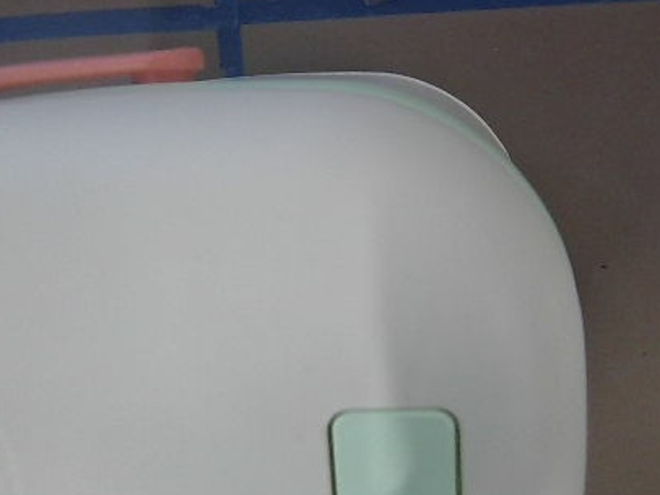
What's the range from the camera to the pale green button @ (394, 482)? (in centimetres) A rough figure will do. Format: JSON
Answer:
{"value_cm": 15}
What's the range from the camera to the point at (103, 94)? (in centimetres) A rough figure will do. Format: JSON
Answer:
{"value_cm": 16}
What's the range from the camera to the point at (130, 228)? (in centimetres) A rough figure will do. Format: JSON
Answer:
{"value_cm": 14}
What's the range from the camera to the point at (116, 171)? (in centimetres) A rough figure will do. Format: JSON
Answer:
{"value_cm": 14}
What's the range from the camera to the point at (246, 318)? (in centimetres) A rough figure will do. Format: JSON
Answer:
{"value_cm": 14}
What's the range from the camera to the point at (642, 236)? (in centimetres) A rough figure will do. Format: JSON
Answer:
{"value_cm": 30}
